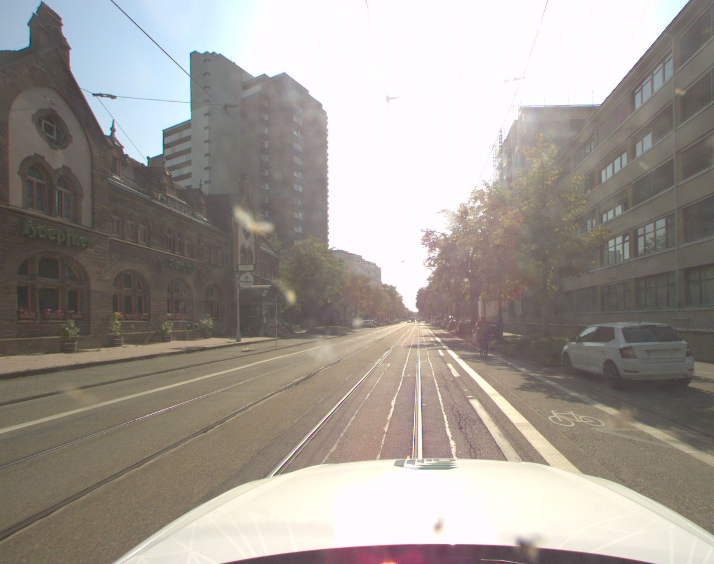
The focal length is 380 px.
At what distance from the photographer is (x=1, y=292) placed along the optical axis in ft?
51.1

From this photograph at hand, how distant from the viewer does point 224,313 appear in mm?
31241

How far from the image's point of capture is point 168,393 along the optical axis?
872 cm

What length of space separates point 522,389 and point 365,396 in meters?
3.32

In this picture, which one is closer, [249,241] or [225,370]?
[225,370]

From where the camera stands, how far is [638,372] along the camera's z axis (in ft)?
22.4

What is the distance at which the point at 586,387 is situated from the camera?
7.78m

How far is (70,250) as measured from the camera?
18340 millimetres

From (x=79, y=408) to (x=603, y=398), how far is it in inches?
387

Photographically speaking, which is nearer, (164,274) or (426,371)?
(426,371)

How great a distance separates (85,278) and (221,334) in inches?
479

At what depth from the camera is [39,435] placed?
5888 mm

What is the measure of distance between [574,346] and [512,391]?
11.3 ft

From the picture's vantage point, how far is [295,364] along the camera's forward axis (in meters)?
13.6

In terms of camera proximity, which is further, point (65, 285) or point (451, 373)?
point (65, 285)

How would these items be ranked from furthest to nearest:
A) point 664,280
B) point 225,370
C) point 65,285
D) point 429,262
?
point 429,262 > point 664,280 > point 65,285 > point 225,370

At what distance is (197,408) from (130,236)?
61.7 ft

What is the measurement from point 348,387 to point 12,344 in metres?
14.0

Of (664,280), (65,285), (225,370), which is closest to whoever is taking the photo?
(225,370)

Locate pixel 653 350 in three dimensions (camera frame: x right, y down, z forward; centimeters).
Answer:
(623, 140, 690)

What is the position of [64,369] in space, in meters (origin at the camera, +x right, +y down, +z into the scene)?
(-8.85, 2.76, 13.19)

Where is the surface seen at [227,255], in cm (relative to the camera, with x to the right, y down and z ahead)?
(-981, -186, 3218)

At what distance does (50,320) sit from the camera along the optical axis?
17.4m
